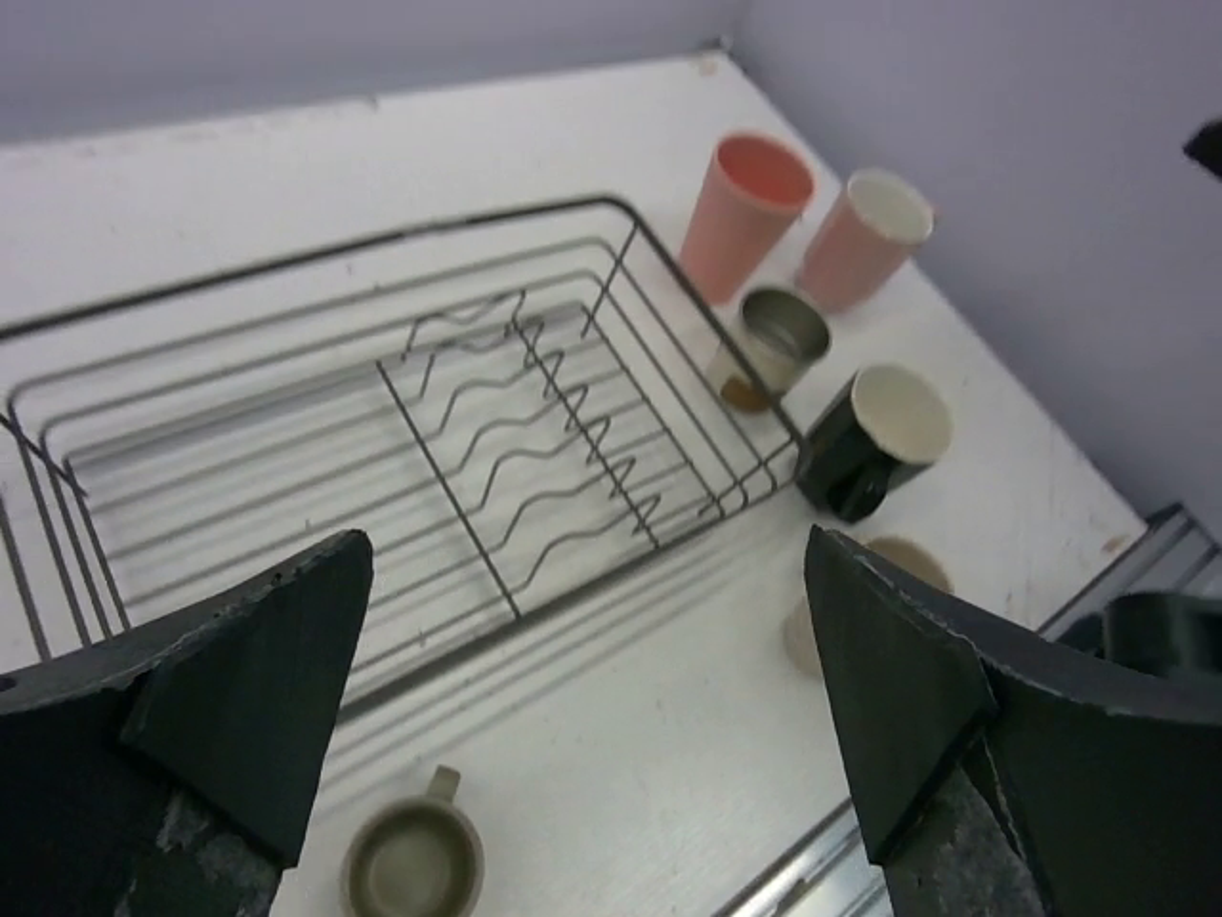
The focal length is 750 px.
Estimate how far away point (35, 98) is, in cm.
54.8
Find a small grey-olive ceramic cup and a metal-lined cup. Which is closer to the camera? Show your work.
Small grey-olive ceramic cup: at (413, 864), depth ≈ 39.1 cm
Metal-lined cup: at (778, 329), depth ≈ 59.5 cm
Compare the depths: 39.1 < 59.5
Closer: small grey-olive ceramic cup
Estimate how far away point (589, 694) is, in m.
0.468
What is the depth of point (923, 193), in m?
0.807
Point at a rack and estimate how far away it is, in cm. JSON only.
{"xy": [472, 390], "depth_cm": 54.9}
